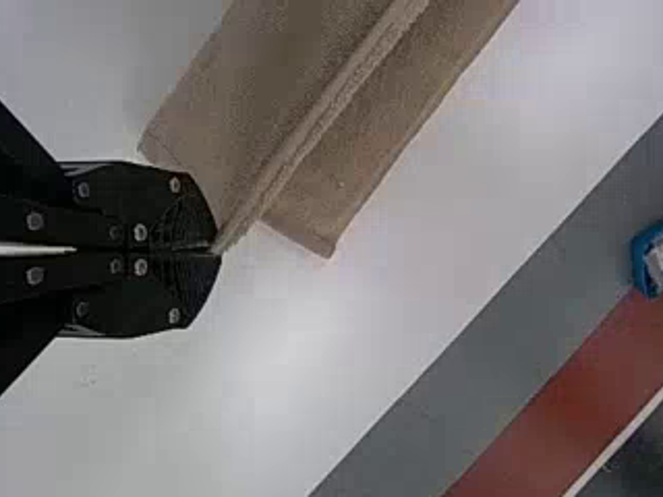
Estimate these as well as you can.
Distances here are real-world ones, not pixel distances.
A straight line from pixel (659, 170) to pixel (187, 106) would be 196.0 cm long.
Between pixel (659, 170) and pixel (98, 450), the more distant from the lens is pixel (659, 170).
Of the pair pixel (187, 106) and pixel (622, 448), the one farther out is pixel (622, 448).
